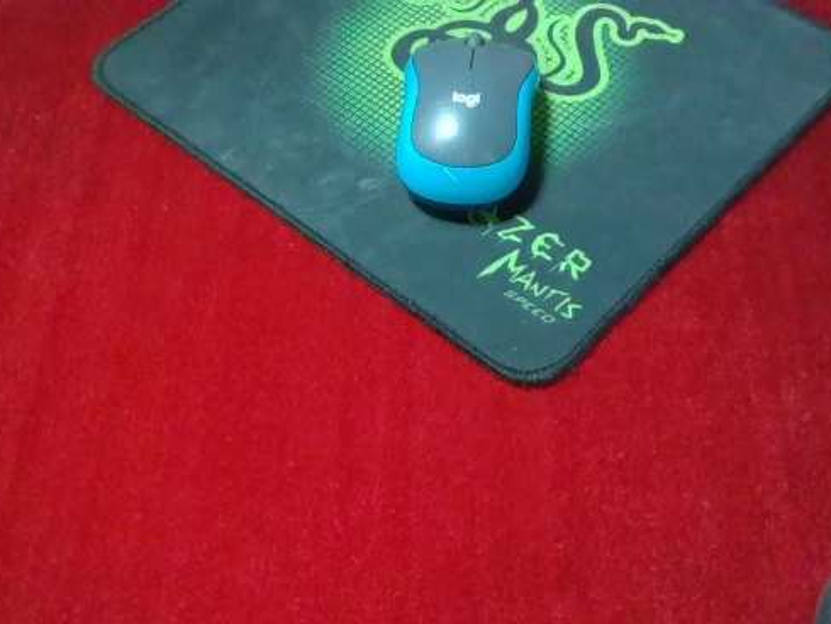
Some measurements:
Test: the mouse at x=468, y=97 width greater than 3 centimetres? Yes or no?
Yes.

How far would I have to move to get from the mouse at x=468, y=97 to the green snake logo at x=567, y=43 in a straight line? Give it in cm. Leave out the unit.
9.6

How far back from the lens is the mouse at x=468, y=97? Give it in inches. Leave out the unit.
16.5

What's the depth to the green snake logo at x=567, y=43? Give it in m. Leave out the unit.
0.485

